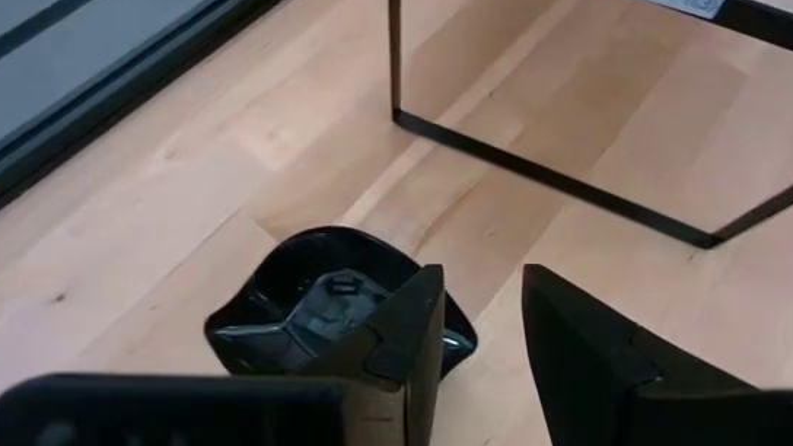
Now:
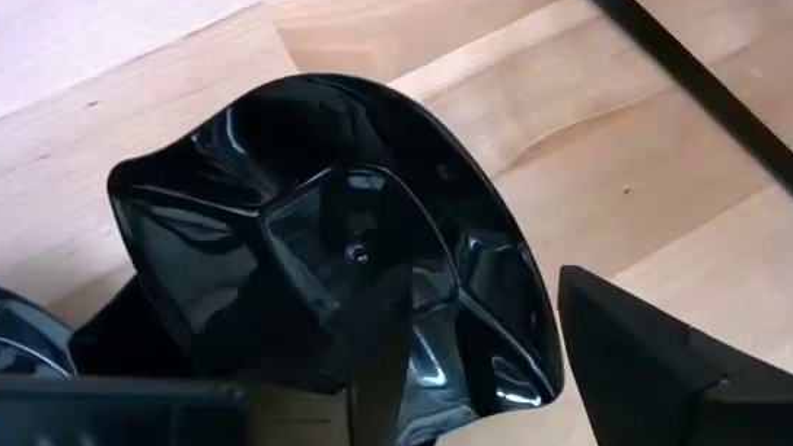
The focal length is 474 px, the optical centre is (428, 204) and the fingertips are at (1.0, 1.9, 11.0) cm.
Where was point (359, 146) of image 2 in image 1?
[332, 265]
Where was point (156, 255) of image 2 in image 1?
[243, 366]
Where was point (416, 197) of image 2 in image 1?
[373, 280]
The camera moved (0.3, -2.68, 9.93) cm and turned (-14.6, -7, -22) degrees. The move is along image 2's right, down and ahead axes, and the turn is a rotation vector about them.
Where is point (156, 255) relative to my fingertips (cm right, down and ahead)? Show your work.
Match in image 1: (243, 366)
Lens distortion: small
With the camera's turn undone = (243, 366) rotated by (14.6, 7, 22) degrees = (290, 175)
Disparity in x = 290 - 156 = 134 px
Pixels from centre = 290 - 428 = -138 px
Depth = (focal length × move right - pixels from centre × move ahead) / disparity = (474 × 0.3 - (-138) × 9.93) / 134 = (142.2 - (-1370.34)) / 134 = 1512.54 / 134 = 11.3 cm
Right of the camera = (x - centre x) × depth / focal length = (156 - 428) × 11.3 / 474 = -6.5 cm
Down from the camera = (y - centre y) × depth / focal length = (255 - 204) × 11.3 / 474 = 1.2 cm
Offset = (right, down, depth) - fingertips = (-6.5, 1.2, 11.3) - (1.0, 1.9, 11.0) = (-7.5, -0.7, 0.3) cm
Is that point where the fingertips would close? no
